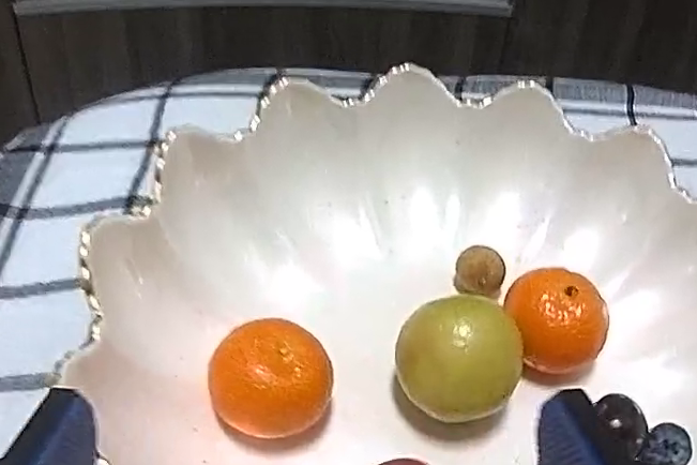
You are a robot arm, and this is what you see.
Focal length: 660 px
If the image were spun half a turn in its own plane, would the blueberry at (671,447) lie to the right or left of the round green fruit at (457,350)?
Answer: Left
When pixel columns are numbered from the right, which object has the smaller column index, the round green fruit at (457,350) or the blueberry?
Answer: The blueberry
